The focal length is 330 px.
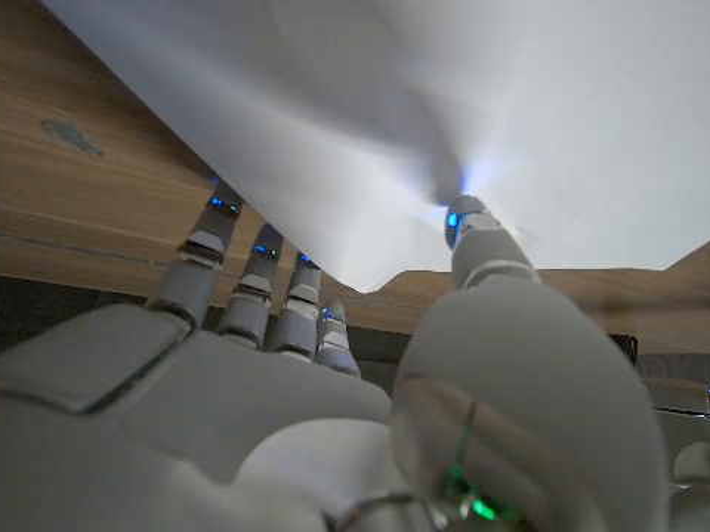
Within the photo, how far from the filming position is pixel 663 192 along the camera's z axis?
0.150 m

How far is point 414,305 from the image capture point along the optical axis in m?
0.424

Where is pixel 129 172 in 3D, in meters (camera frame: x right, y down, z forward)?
(-0.120, -0.046, 0.175)

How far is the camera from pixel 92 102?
12.9 cm

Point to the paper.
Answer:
(553, 118)

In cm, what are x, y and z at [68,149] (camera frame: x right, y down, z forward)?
(-13.9, -5.2, 16.0)

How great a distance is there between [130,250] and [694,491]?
546 mm

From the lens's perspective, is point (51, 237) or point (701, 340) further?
point (701, 340)

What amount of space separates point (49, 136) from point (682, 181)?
28.1 cm

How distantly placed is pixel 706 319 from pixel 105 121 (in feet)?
1.903

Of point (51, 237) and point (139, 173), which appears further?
point (51, 237)

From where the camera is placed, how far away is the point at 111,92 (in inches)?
4.85

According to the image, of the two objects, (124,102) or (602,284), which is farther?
(602,284)

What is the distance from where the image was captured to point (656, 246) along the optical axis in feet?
0.663

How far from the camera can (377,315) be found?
51.6cm

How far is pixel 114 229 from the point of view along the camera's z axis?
25.8cm

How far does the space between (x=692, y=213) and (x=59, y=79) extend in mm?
280

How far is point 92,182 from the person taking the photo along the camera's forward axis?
189mm
